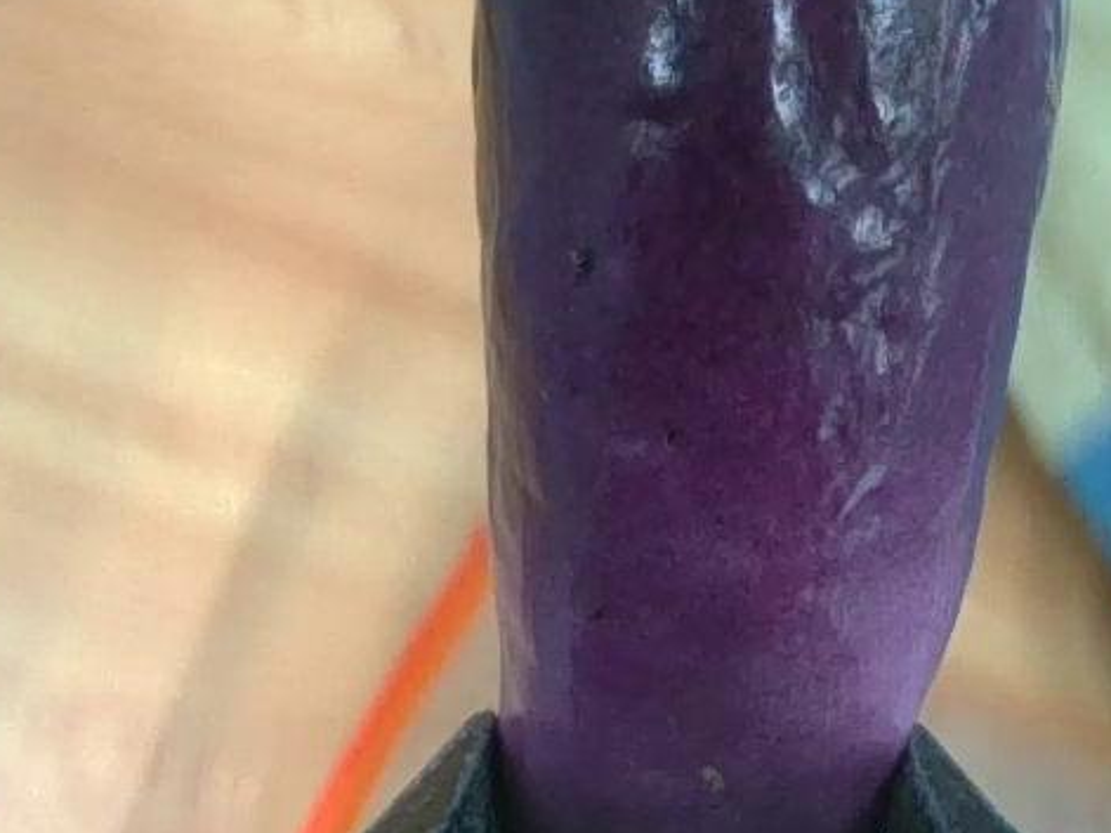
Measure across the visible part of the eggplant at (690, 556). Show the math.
True size ≈ 3.7 cm
Endpoints: (496, 556), (970, 556)
Size in pixels = 970 - 496 = 474 px
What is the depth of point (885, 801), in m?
0.130
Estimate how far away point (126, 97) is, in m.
0.402
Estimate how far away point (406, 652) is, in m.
0.407
